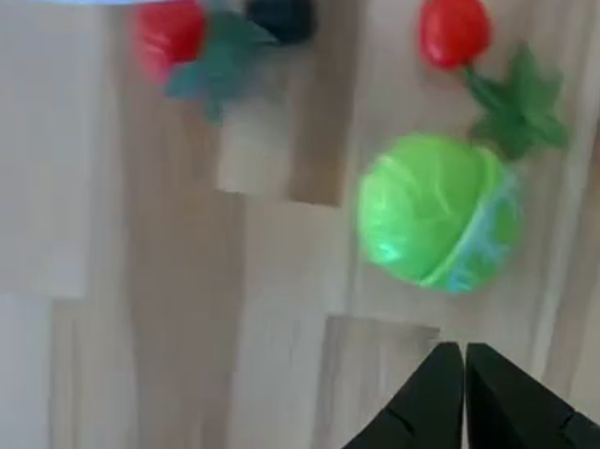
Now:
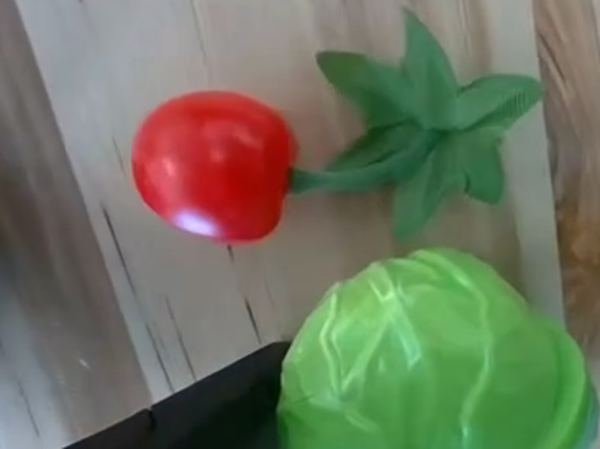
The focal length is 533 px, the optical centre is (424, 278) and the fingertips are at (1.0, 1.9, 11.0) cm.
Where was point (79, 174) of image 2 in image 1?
[371, 13]
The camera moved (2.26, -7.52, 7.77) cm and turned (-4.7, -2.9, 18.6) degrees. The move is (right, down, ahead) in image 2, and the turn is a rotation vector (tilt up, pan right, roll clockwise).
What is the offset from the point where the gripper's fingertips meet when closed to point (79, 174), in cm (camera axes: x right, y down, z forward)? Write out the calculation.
Same point in image 1: (371, 13)
Lens distortion: small
With the camera's turn undone = (371, 13) rotated by (4.7, 2.9, -18.6) degrees = (304, -13)
Disparity in x = 304 - 79 = 225 px
Pixels from centre = 304 - 424 = -120 px
Depth = (focal length × move right - pixels from centre × move ahead) / disparity = (533 × 2.26 - (-120) × 7.77) / 225 = (1204.58 - (-932.4)) / 225 = 2136.98 / 225 = 9.5 cm
Right of the camera = (x - centre x) × depth / focal length = (79 - 424) × 9.5 / 533 = -6.1 cm
Down from the camera = (y - centre y) × depth / focal length = (174 - 278) × 9.5 / 533 = -1.9 cm
From the fingertips = (right, down, depth) - fingertips = (-6.1, -1.9, 9.5) - (1.0, 1.9, 11.0) = (-7.1, -3.8, -1.5) cm
Between the fingers? no
